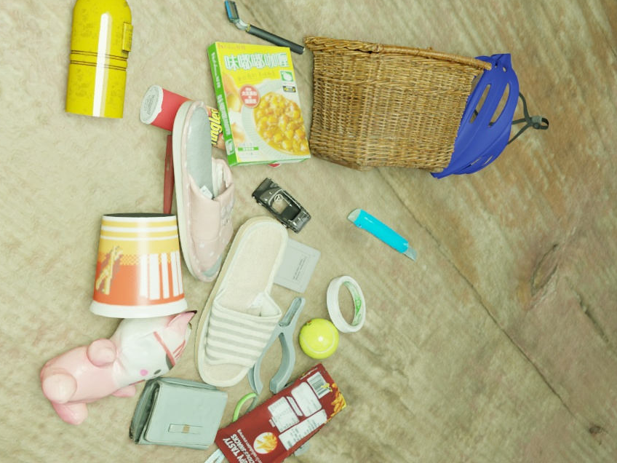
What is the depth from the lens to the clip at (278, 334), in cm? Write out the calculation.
Edge pixels: (304, 299), (251, 388)
Actual size across the line of sight: about 16.7 cm
Size in pixels = sqrt((304 - 251)^2 + (388 - 299)^2) = 104 px
Focal length: about 670 px
Distance = focal length * actual size / size in pixels = 670 * 16.7 / 104 = 107.6 cm
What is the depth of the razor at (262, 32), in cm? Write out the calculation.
Edge pixels: (224, 3), (302, 53)
Actual size across the line of sight: about 13.3 cm
Size in pixels = sqrt((302 - 224)^2 + (53 - 3)^2) = 93 px
Distance = focal length * actual size / size in pixels = 670 * 13.3 / 93 = 95.8 cm
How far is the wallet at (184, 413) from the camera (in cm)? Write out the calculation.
Edge pixels: (133, 414), (223, 414)
Actual size across the line of sight: about 13.2 cm
Size in pixels = 223 - 133 = 90 px
Distance = focal length * actual size / size in pixels = 670 * 13.2 / 90 = 98.3 cm
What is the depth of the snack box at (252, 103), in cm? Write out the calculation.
Edge pixels: (247, 43), (270, 164)
Actual size across the line of sight: about 17.2 cm
Size in pixels = sqrt((270 - 247)^2 + (164 - 43)^2) = 123 px
Distance = focal length * actual size / size in pixels = 670 * 17.2 / 123 = 93.7 cm
